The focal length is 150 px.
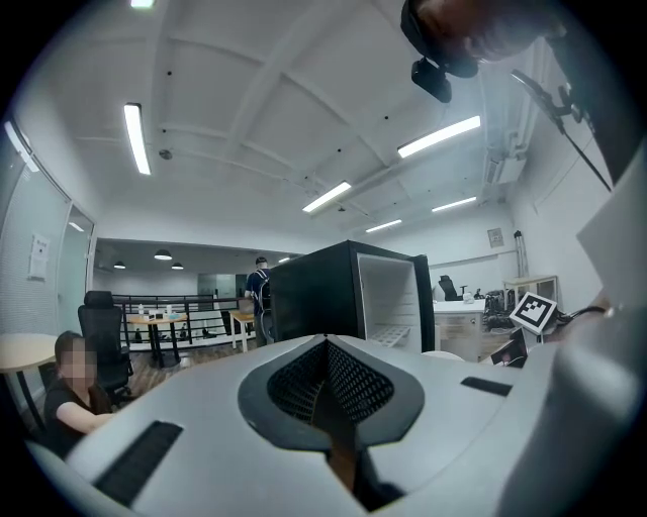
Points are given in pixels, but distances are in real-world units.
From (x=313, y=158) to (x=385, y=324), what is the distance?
130.93 inches

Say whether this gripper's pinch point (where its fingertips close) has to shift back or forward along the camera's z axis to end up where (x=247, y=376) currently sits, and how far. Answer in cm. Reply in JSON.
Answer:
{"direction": "back", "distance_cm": 5.2}

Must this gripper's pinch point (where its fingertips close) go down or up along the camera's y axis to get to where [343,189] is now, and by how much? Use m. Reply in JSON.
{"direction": "up", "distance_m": 1.377}

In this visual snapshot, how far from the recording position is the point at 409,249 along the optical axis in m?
4.93

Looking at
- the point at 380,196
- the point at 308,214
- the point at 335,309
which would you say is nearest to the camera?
the point at 335,309

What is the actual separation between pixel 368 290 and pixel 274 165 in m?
3.40

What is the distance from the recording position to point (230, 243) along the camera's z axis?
3205mm

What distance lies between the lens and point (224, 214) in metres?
3.13

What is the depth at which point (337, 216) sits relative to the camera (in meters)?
5.07

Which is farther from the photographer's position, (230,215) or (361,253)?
(230,215)

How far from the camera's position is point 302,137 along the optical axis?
7.645 ft

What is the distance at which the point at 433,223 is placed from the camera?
4403mm

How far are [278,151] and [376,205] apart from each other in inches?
126.29

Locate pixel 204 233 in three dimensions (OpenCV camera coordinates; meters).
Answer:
(-2.570, -0.612, 2.818)

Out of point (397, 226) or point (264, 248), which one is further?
point (397, 226)

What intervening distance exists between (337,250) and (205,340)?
3.95 m

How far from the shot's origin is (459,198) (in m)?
3.36

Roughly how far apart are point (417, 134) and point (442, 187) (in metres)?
2.04

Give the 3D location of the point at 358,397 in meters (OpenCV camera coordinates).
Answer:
(0.020, 0.078, 0.070)

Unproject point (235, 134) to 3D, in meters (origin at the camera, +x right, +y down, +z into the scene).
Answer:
(-1.540, -2.229, 1.999)

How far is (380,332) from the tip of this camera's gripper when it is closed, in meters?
0.51

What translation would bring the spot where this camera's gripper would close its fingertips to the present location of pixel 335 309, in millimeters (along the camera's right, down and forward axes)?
(15, 38, 173)

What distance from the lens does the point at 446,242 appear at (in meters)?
4.13

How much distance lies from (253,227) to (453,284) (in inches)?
239.00

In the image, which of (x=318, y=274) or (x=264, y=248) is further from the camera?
(x=264, y=248)

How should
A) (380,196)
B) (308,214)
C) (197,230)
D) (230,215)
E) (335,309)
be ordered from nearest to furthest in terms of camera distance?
1. (335,309)
2. (197,230)
3. (230,215)
4. (380,196)
5. (308,214)

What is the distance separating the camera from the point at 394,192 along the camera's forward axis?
3800 millimetres
